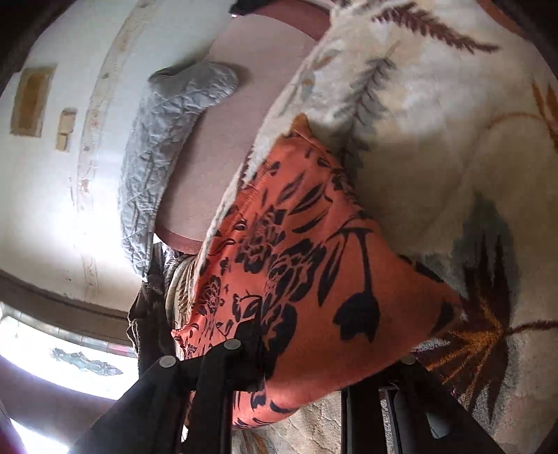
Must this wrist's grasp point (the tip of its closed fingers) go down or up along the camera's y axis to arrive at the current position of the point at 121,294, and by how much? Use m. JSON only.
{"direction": "down", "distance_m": 0.275}

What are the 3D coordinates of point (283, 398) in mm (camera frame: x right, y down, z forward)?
(0, 57, 66)

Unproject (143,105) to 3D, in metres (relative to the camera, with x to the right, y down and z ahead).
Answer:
(-0.355, -0.356, 0.368)

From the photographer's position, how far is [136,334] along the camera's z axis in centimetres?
60.7

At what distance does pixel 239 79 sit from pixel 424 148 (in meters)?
0.41

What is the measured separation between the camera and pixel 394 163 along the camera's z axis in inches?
4.99

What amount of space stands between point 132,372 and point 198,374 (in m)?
1.35

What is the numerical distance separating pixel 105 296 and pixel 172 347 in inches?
36.44

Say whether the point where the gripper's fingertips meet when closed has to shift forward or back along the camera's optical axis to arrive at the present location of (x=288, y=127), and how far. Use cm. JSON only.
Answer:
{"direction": "forward", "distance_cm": 13.5}

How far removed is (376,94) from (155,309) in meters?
0.85

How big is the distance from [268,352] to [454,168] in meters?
0.14

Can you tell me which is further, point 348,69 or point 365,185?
point 348,69

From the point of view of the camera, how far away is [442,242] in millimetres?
93

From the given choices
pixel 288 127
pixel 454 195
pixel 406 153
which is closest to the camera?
pixel 454 195

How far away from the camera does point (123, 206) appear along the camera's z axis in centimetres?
45.2

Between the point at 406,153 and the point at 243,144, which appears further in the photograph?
the point at 243,144

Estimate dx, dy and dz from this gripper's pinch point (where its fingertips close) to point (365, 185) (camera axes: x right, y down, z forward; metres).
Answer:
(0.061, -0.083, 0.020)

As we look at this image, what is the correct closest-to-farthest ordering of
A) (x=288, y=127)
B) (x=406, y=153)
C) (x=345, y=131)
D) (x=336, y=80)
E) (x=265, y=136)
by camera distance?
1. (x=406, y=153)
2. (x=345, y=131)
3. (x=336, y=80)
4. (x=288, y=127)
5. (x=265, y=136)

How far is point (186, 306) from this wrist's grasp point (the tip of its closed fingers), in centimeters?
51.6

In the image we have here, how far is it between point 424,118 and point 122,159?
2.977ft

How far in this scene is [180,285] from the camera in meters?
0.60

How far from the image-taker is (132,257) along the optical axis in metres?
0.53

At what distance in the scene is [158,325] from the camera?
63.4 cm

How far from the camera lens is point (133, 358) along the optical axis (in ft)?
3.03

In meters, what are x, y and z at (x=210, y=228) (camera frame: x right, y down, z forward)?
(-0.179, -0.045, 0.508)

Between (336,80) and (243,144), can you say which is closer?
(336,80)

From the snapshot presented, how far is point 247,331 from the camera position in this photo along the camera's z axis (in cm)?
9.3
